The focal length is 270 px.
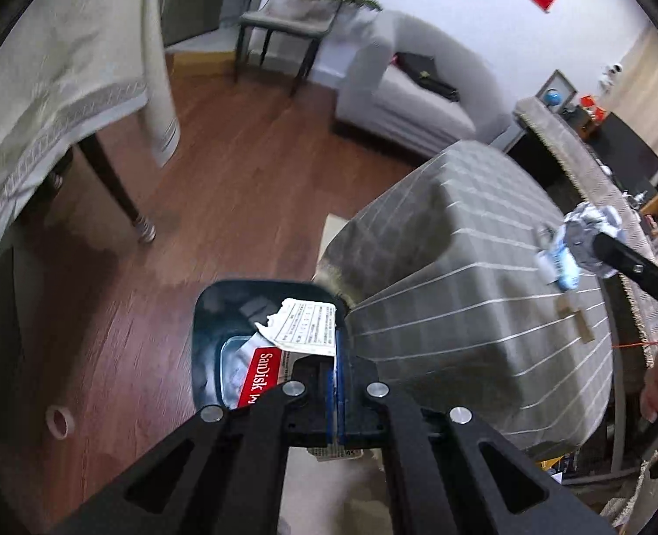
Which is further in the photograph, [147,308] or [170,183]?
[170,183]

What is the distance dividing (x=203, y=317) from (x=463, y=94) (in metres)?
1.434

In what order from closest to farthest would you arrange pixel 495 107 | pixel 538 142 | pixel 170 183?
pixel 170 183 < pixel 495 107 < pixel 538 142

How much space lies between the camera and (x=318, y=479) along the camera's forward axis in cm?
48.6

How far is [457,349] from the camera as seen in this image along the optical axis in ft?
0.671

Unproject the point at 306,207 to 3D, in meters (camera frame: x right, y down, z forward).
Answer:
(-0.074, -0.197, 0.867)

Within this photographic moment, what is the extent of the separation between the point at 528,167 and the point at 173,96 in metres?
2.079

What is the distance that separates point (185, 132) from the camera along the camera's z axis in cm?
86.1

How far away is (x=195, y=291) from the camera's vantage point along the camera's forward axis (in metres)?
0.620

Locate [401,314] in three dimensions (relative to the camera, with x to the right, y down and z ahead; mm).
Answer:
(73, 47, 259)

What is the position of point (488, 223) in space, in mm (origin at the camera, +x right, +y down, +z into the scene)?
(165, -46, 240)

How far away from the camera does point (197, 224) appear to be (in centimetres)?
70.7

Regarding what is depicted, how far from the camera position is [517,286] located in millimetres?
209

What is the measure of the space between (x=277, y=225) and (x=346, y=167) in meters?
0.437

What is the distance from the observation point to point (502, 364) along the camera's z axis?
171mm

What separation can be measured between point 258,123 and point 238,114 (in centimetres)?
12.1

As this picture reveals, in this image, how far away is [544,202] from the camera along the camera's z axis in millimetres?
388

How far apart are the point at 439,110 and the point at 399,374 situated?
3.518 ft

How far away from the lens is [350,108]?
982 mm

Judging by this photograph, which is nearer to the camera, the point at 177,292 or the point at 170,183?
the point at 177,292

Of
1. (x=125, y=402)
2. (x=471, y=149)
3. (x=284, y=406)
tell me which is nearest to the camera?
(x=284, y=406)

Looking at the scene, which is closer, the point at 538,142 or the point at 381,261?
the point at 381,261

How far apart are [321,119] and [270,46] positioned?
703mm
